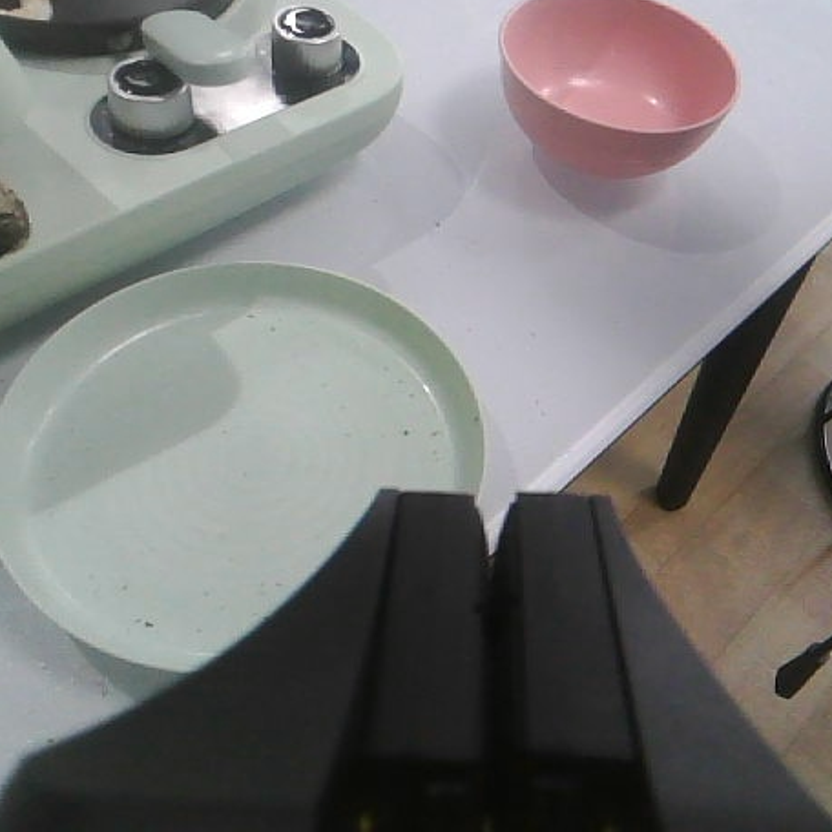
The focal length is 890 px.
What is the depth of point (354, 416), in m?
0.382
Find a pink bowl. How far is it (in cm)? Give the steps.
Location: (617, 83)
Opposite edges: (504, 83), (738, 83)
Apparent size = 738 - 504 = 234 px
True size: about 13.3 cm
Depth = focal length * true size / apparent size = 890 * 13.3 / 234 = 50.6 cm
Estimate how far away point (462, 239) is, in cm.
46.7
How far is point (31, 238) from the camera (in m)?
0.344
